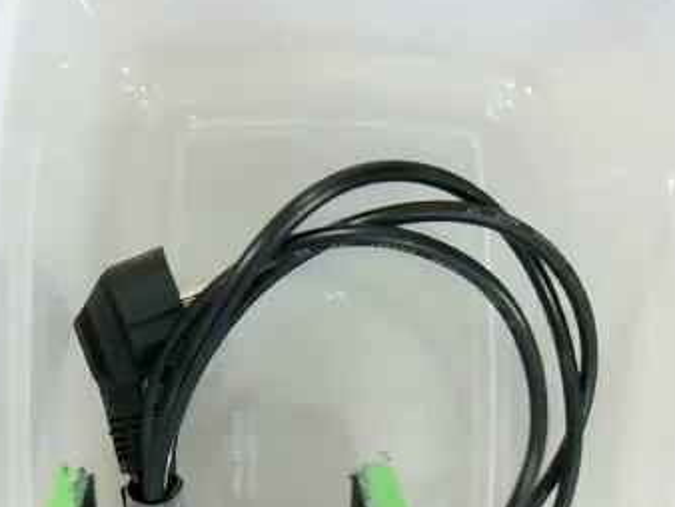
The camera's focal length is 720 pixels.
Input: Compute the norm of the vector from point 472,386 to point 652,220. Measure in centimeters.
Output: About 9.6 cm.
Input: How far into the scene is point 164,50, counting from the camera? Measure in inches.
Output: Estimated at 9.8 in.
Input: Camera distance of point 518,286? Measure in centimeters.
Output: 28.1 cm, roughly.
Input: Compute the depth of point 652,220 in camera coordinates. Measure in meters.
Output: 0.222 m from the camera.
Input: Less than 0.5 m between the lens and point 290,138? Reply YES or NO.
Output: YES.
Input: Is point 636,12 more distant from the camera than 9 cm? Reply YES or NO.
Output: YES.
